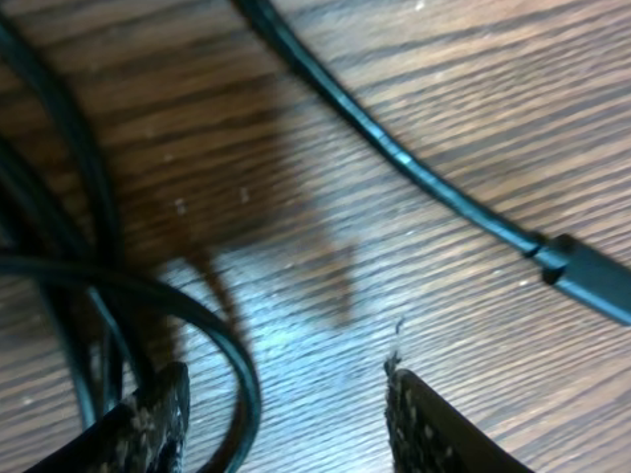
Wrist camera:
### How much reach is still needed along the approach axis to get level with the plug at pixel x=581, y=272?
around 12 mm

### Which way, up or down in its own camera frame, should the end effector shift to point directly at the plug at pixel x=581, y=272?
up

### Is the plug at pixel x=581, y=272 found on the right side of the jaws from the camera's view?
yes

